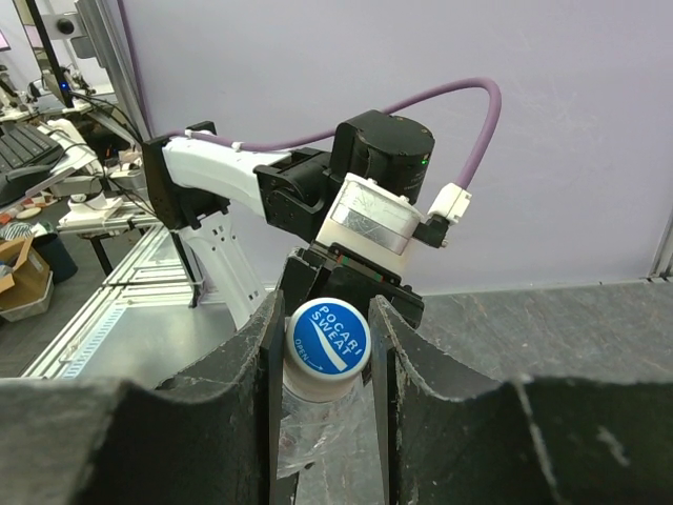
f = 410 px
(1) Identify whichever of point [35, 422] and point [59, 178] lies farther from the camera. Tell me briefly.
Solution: Point [59, 178] lies farther out.
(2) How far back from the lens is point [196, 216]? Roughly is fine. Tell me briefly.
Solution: Somewhere near 21 in.
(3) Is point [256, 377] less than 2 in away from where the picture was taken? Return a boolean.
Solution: false
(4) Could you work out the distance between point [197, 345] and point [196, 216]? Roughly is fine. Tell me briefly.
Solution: Around 15 in.
